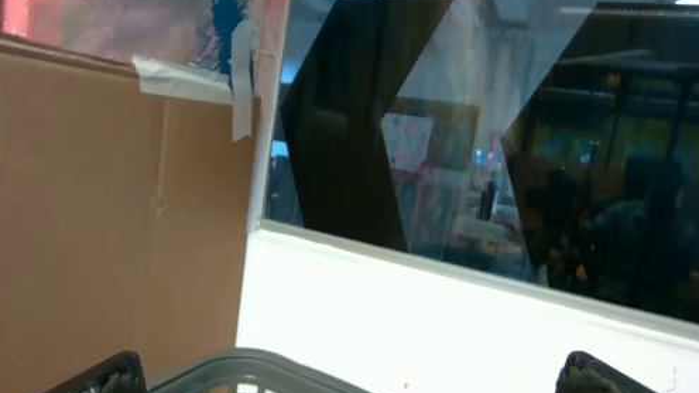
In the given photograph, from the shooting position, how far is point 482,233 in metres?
0.740

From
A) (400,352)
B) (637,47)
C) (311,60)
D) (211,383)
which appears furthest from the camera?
(311,60)

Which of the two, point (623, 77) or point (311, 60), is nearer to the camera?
point (623, 77)

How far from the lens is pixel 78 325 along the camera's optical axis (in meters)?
0.559

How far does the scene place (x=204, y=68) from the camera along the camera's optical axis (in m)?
0.686

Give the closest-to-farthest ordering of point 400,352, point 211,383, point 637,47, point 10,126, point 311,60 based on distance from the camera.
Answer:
point 10,126
point 211,383
point 637,47
point 400,352
point 311,60

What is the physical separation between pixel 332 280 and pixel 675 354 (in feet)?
1.688

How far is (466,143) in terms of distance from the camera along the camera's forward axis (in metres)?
0.741

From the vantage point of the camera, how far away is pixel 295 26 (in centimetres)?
84.9

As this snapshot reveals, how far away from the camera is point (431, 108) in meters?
0.761

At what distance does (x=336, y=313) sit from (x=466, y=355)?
9.05 inches

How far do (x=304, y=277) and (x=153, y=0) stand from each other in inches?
19.22

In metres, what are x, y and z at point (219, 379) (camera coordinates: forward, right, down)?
(0.532, -0.153, 0.216)

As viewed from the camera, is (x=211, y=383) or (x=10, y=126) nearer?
(x=10, y=126)

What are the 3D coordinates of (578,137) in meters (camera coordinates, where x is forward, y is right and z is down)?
(0.678, 0.339, -0.087)

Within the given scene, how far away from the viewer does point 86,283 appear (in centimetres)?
56.3

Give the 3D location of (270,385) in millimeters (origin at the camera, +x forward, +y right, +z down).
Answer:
(539, -94, 225)

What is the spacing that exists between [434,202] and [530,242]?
16.4 centimetres

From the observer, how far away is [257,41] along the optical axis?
2.574 feet

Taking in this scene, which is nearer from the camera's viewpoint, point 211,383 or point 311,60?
point 211,383

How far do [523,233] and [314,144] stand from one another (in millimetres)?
393

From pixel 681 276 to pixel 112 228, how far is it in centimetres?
77.9

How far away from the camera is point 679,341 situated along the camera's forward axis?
23.84 inches
